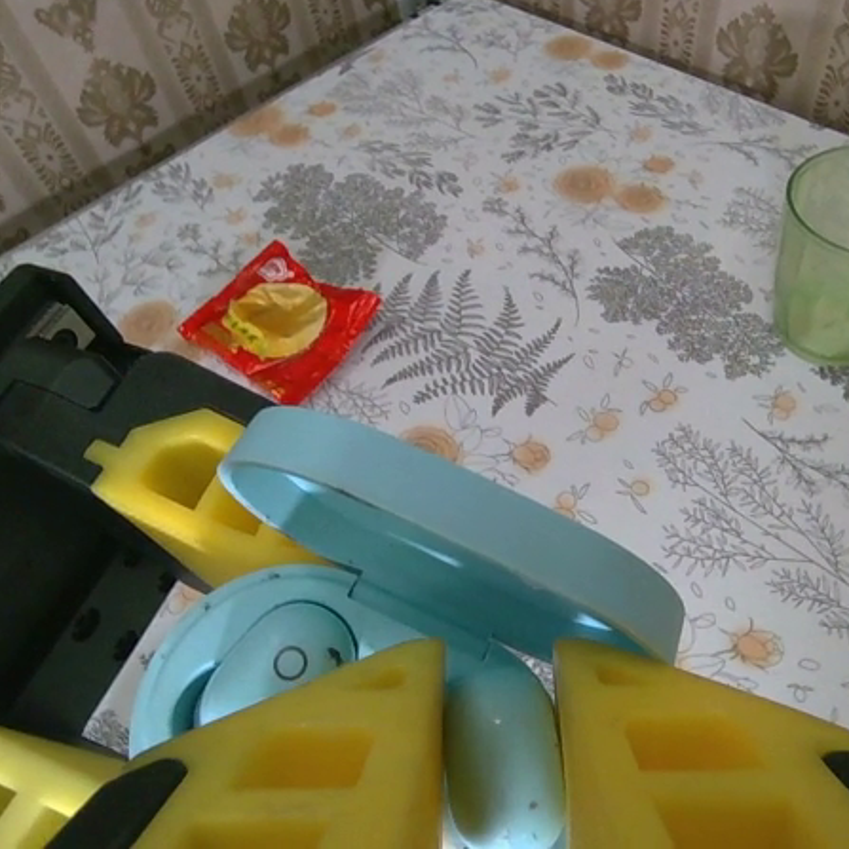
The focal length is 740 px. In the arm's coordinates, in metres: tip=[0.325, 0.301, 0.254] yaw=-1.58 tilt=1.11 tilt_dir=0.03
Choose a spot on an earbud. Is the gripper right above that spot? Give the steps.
Earbud: pixel (299, 641)
Going straight down, the gripper lands at: (501, 675)
Gap right in the image ≈ -0.028 m
Gap up in the image ≈ 0.007 m
Image right, in the arm's axes = (cos(yaw), sin(yaw)) = (cos(-1.58), sin(-1.58)) = (-0.009, -1.000)
Image up, in the arm's axes = (-sin(yaw), cos(yaw)) = (1.000, -0.009)
Move = gap right × image right + gap up × image up = -0.028 × (-0.009, -1.000) + 0.007 × (1.000, -0.009) = (0.007, 0.028) m
Goal = tip + move = (0.325, 0.301) + (0.007, 0.028) = (0.332, 0.329) m
Length of the move = √(0.007² + 0.028²) = 0.029 m
Lined up (within 0.02 m)? 0.029 ≥ 0.02, so no
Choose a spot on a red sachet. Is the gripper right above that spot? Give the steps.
Red sachet: pixel (278, 325)
Going straight down, the gripper lands at: (501, 675)
Gap right in the image ≈ -0.144 m
Gap up in the image ≈ 0.277 m
Image right, in the arm's axes = (cos(yaw), sin(yaw)) = (cos(-1.58), sin(-1.58)) = (-0.009, -1.000)
Image up, in the arm's axes = (-sin(yaw), cos(yaw)) = (1.000, -0.009)
Move = gap right × image right + gap up × image up = -0.144 × (-0.009, -1.000) + 0.277 × (1.000, -0.009) = (0.278, 0.142) m
Goal = tip + move = (0.325, 0.301) + (0.278, 0.142) = (0.603, 0.443) m
Length of the move = √(0.278² + 0.142²) = 0.312 m
Lined up (within 0.02 m)? 0.312 ≥ 0.02, so no
